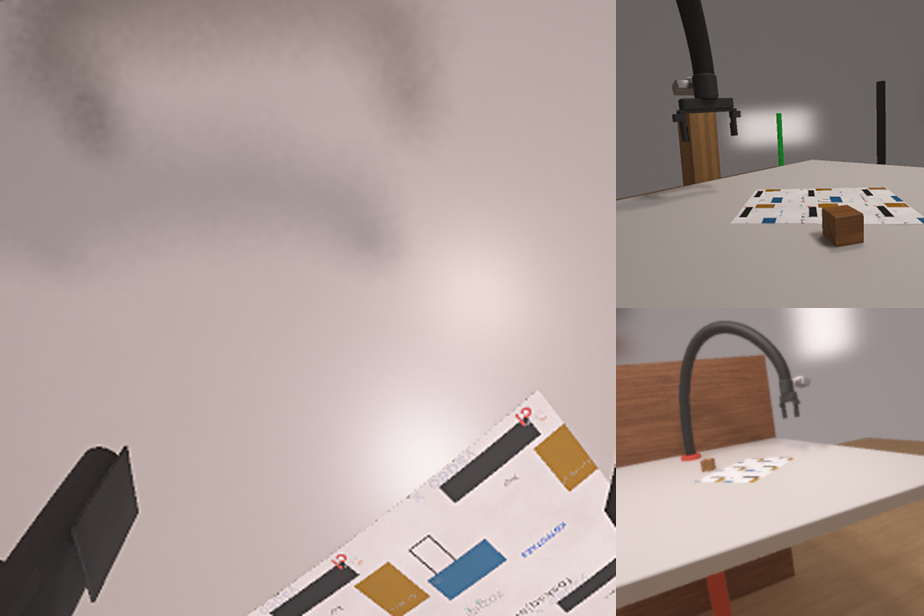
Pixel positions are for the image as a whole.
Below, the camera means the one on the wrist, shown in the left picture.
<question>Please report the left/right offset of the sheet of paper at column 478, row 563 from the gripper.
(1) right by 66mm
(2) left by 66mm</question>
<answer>(1)</answer>
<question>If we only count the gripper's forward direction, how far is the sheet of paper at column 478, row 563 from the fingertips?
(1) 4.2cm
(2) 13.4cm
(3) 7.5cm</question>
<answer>(2)</answer>
